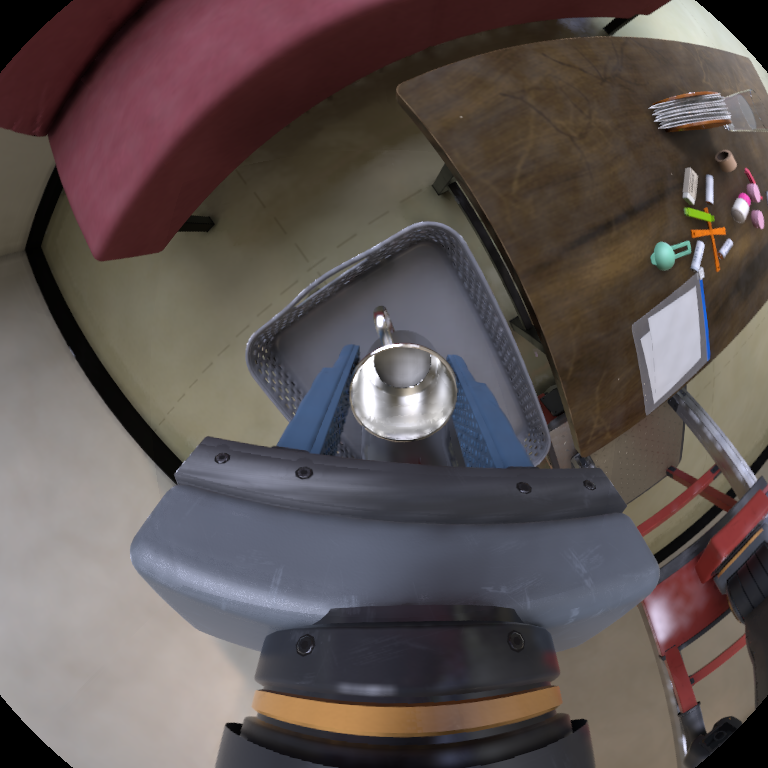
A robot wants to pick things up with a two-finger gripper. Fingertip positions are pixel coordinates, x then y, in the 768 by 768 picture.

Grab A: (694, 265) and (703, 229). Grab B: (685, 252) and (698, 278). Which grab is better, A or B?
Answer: B

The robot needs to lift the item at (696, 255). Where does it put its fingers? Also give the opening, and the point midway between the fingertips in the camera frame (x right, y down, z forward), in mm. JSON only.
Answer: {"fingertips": [[688, 274], [700, 238]], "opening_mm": 66, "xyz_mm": [455, -187, 233]}

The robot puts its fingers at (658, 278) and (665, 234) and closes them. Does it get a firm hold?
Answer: Yes

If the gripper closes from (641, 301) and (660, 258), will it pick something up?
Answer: No

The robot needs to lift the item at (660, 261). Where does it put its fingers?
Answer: [[658, 275], [663, 236]]

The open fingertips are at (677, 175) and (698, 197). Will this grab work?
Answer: Yes

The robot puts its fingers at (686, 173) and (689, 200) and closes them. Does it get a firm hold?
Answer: No

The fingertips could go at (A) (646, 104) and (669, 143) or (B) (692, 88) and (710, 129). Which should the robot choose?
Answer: B

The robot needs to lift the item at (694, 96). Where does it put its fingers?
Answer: [[683, 87], [704, 132]]

